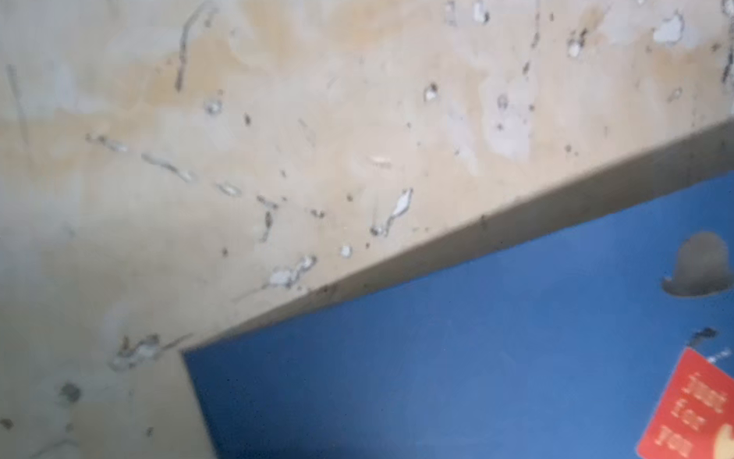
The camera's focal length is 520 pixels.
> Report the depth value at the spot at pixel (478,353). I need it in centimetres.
10.7 centimetres
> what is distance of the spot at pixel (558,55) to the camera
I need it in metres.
0.118 metres
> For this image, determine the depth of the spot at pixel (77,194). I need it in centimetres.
8.0 centimetres
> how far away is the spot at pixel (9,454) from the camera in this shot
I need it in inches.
2.9 inches
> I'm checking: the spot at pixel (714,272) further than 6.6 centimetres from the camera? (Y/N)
Y
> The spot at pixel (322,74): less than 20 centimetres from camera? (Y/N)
Y
